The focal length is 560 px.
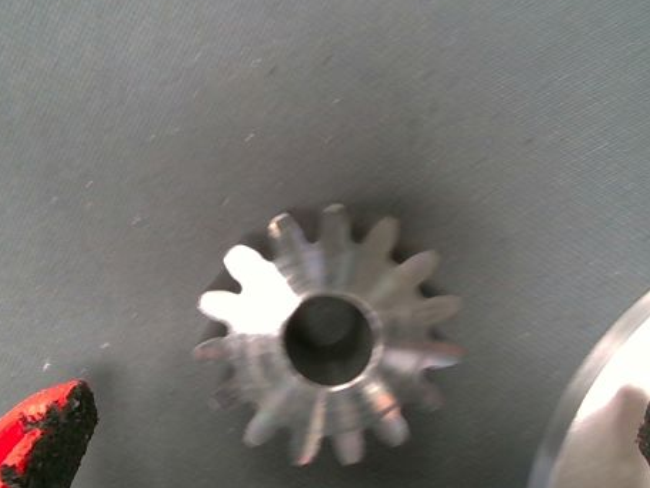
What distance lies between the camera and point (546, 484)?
0.115 metres

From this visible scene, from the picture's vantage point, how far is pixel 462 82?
10.9cm

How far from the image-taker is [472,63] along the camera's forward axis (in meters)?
0.109

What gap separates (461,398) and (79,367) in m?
0.079

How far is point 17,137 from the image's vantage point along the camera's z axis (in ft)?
0.342

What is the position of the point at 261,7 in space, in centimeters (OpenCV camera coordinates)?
(-1.2, -4.4, 10.5)

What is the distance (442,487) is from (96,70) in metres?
0.110

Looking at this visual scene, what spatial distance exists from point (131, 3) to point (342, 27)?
39mm

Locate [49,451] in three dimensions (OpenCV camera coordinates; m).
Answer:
(-0.040, 0.030, 0.079)

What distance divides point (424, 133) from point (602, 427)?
7.2 cm

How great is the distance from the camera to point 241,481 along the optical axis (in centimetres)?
11.4

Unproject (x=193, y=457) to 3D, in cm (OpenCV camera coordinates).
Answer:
(-2.7, 4.4, 11.2)

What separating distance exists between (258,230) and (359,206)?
0.020 meters

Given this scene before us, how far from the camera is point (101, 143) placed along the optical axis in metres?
0.105

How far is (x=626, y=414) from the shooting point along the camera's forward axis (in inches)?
4.52

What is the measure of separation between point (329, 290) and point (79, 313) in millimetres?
51

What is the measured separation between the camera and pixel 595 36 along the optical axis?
0.363ft

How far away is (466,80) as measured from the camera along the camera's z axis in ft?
0.359
